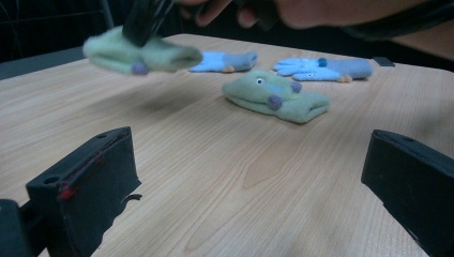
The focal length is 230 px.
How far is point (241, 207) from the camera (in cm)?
15.9
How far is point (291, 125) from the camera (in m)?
0.241
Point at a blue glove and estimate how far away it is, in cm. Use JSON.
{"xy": [307, 70], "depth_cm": 35.0}
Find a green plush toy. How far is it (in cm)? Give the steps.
Location: (262, 91)
Endpoints: (232, 82), (323, 112)
Size in pixels = √((323 − 232)² + (112 − 82)²) = 96 px
Actual size ≈ 11.2 cm
Depth = focal length × actual size ÷ size in pixels = 230 × 11.2 ÷ 96 = 26.8 cm
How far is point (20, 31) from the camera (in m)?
1.354
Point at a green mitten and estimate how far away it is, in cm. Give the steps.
Location: (110, 51)
Endpoints: (87, 40), (187, 68)
Size in pixels = √((187 − 87)² + (68 − 40)²) = 104 px
Actual size ≈ 10.6 cm
Depth = focal length × actual size ÷ size in pixels = 230 × 10.6 ÷ 104 = 23.4 cm
